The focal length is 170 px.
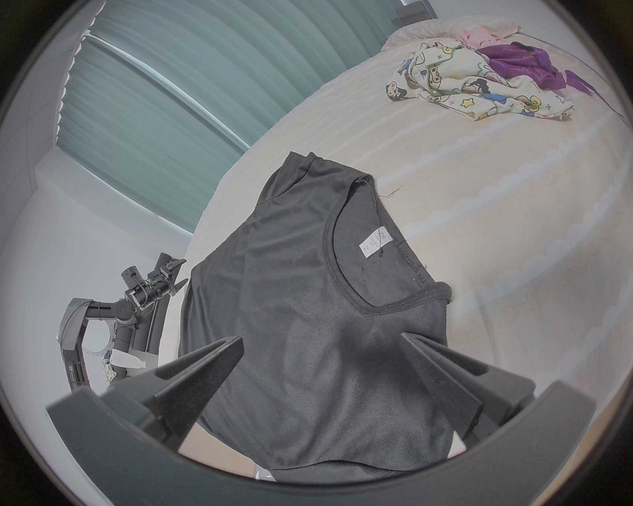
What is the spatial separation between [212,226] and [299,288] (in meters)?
0.647

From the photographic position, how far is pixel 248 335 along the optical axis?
21.6 centimetres

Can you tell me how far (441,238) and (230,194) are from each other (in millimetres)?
787

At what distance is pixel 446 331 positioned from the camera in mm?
96

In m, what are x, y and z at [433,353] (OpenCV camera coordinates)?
(0.054, 0.047, 0.062)

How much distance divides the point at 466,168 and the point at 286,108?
151.5 cm

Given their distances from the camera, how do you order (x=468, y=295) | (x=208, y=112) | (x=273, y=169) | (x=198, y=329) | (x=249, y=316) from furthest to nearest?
(x=208, y=112)
(x=273, y=169)
(x=198, y=329)
(x=249, y=316)
(x=468, y=295)

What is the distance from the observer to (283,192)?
0.322 meters

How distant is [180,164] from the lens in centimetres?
134.4

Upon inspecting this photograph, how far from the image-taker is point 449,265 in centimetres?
11.5

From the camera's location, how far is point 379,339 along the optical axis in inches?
4.56

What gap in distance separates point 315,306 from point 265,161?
1.952 ft

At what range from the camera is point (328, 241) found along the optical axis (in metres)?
0.199

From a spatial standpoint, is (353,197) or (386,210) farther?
(353,197)

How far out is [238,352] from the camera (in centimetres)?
8.2

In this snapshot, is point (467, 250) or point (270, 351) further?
point (270, 351)

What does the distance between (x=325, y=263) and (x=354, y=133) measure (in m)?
0.269

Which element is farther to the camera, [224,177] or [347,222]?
[224,177]

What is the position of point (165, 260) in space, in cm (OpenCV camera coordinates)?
(-192.6, 8.9, 173.9)

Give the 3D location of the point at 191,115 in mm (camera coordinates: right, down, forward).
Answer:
(-1058, -1166, 992)

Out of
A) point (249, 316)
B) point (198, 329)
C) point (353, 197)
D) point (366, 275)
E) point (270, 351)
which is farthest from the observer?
point (198, 329)

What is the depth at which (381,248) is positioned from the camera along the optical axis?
156 millimetres

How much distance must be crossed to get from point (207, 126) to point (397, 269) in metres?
1.792
